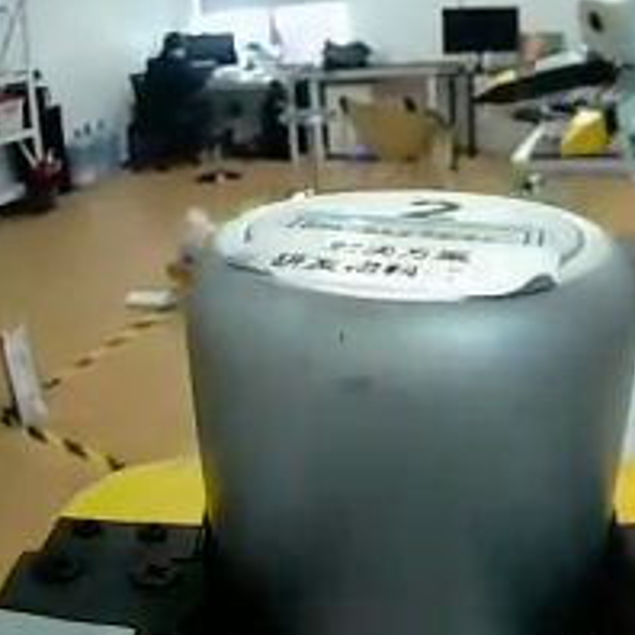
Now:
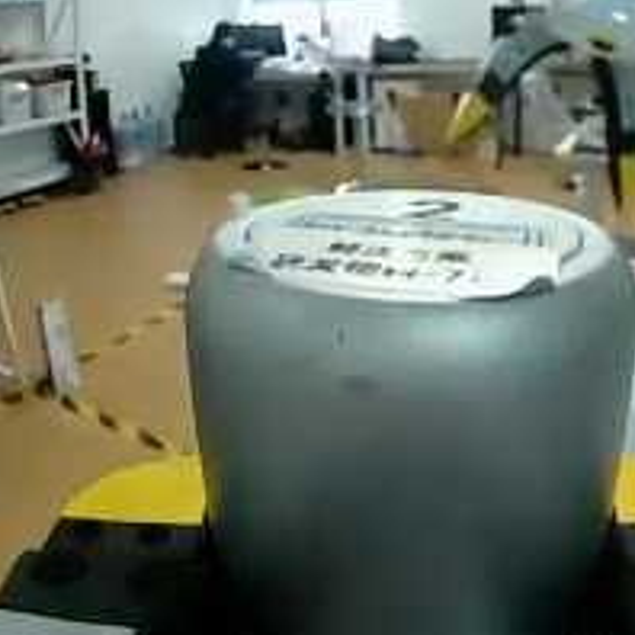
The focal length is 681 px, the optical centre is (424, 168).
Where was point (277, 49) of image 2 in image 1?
[228, 59]
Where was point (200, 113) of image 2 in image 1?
[153, 127]
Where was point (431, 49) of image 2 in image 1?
[383, 53]
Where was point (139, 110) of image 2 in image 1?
[92, 125]
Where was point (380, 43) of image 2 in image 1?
[331, 49]
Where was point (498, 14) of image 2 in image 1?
[448, 16]
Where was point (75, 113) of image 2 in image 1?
[28, 132]
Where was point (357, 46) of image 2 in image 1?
[308, 53]
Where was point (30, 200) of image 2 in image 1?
out of view
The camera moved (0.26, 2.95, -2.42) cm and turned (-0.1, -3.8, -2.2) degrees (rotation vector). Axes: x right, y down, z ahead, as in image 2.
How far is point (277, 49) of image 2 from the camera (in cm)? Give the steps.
In image 1: (228, 59)
Lens distortion: too large to triangulate
Estimated depth ≈ 573.4 cm
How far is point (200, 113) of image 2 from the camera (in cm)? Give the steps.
In image 1: (153, 127)
Lens distortion: too large to triangulate
Estimated depth ≈ 563.0 cm
